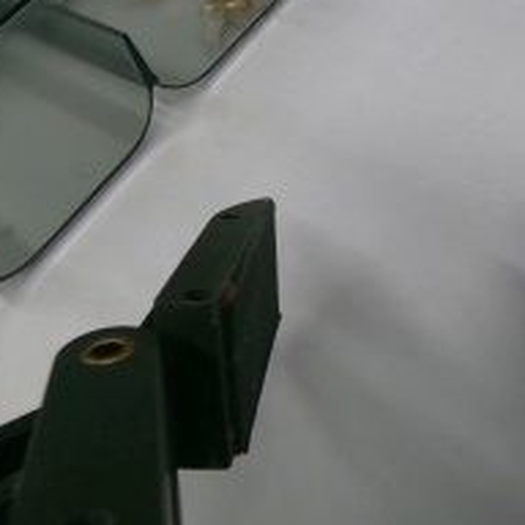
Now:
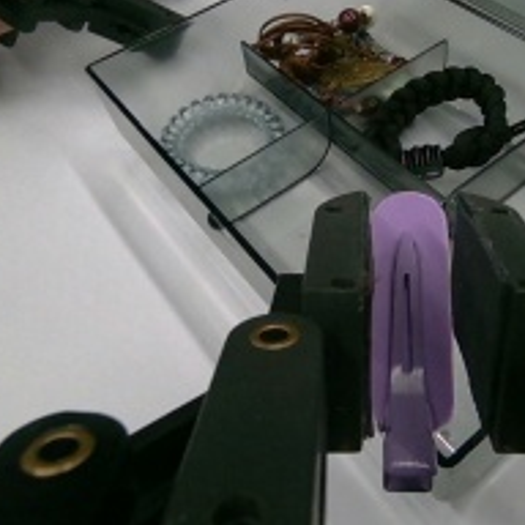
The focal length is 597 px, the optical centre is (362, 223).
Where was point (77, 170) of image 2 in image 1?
out of view
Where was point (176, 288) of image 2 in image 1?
out of view
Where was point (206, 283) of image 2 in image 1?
out of view
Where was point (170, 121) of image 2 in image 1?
out of view
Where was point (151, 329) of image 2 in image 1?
out of view
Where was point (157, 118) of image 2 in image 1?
out of view
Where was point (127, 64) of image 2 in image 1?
out of view
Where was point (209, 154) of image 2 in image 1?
out of view
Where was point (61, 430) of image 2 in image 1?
on the gripper
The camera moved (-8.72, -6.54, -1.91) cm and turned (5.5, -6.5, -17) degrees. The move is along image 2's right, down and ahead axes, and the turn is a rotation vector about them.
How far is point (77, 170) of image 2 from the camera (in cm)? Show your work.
Match in image 1: out of view, so can't triangulate
Depth by eye ≈ 24.2 cm
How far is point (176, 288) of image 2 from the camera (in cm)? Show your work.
Match in image 1: out of view, so can't triangulate
Depth by eye ≈ 20.3 cm
